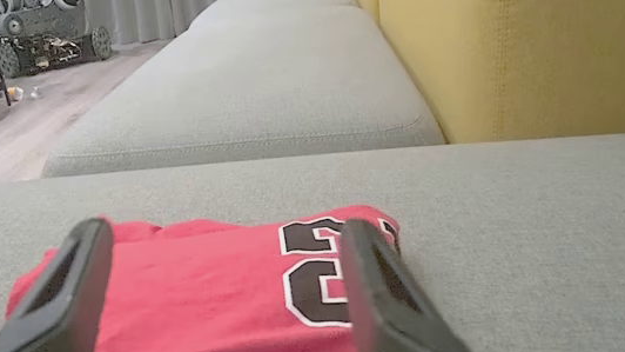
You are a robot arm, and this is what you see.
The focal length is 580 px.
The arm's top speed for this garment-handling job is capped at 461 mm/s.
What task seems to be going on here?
Handling or folding a garment
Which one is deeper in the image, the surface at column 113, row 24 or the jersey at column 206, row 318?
The surface at column 113, row 24 is the farther one.
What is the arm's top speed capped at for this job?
461 mm/s
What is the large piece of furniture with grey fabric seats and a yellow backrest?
A sofa
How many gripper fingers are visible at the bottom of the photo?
There are two gripper fingers.
